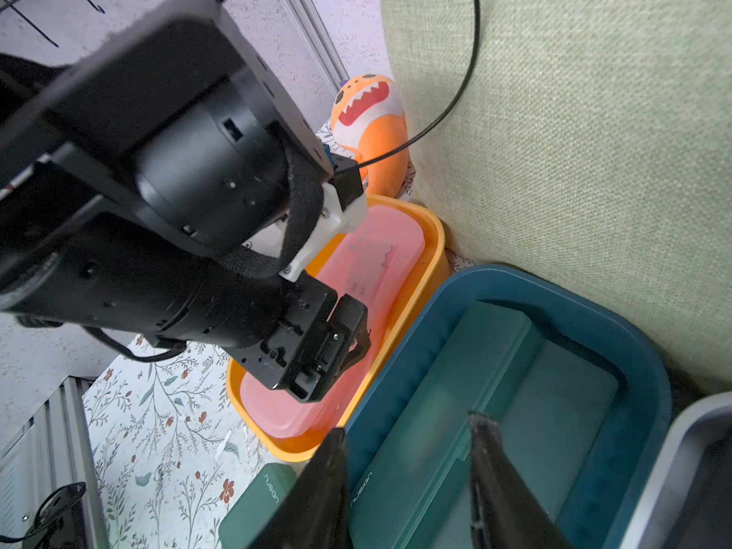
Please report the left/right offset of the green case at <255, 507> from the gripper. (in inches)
left 5.3 inches
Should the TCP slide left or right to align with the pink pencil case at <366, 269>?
left
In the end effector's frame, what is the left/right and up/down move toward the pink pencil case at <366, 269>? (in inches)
left 1.7 inches, then down 2.0 inches
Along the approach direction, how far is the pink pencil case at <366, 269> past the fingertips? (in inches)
8.6 inches
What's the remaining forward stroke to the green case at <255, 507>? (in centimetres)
9.3 centimetres
